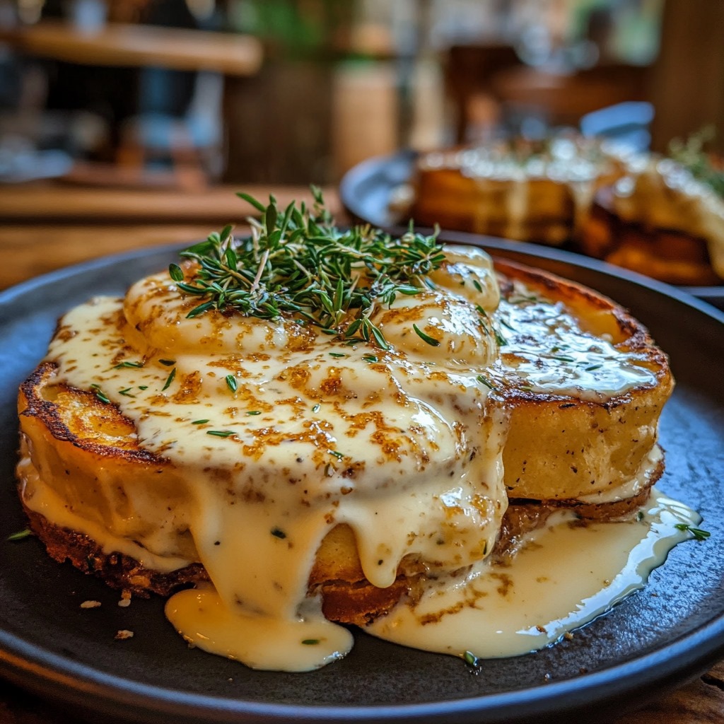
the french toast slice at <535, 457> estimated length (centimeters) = 15.5
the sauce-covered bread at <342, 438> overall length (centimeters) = 14.9
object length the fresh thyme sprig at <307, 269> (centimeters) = 7.2
